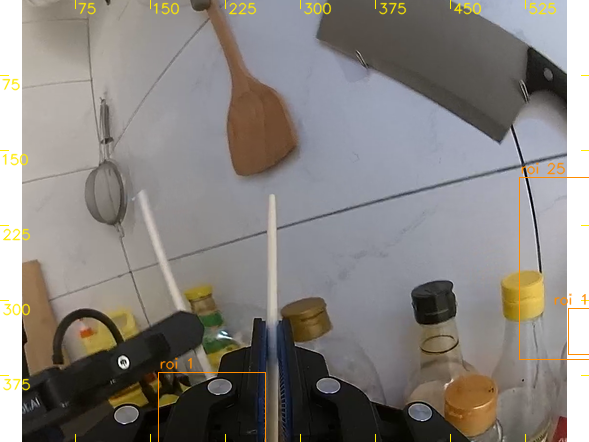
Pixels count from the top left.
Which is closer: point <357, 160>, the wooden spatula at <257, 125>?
point <357, 160>

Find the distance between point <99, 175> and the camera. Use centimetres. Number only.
56.0

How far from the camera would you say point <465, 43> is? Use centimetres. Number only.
16.2

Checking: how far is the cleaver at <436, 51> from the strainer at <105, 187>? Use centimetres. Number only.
63.7

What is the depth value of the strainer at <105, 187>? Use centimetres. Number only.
55.7

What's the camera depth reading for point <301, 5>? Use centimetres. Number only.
24.4

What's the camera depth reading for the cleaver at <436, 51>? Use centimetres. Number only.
17.9

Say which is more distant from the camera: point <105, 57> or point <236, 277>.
point <105, 57>

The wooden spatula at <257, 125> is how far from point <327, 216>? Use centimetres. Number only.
12.1

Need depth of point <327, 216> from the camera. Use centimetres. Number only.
28.3

